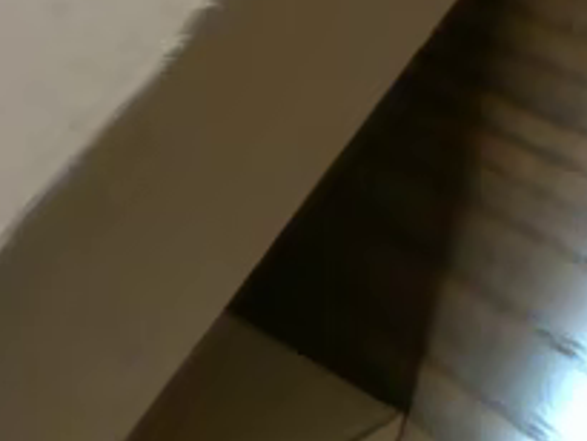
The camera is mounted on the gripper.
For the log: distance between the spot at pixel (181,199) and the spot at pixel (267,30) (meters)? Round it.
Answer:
roughly 0.02 m
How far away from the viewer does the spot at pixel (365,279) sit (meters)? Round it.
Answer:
roughly 0.18 m
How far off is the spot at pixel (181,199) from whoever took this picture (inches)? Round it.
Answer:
roughly 4 in
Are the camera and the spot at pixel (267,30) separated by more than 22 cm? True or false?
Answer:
false
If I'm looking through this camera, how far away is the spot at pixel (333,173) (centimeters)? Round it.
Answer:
roughly 19 cm
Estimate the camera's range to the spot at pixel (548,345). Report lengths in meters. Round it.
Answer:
roughly 0.16 m
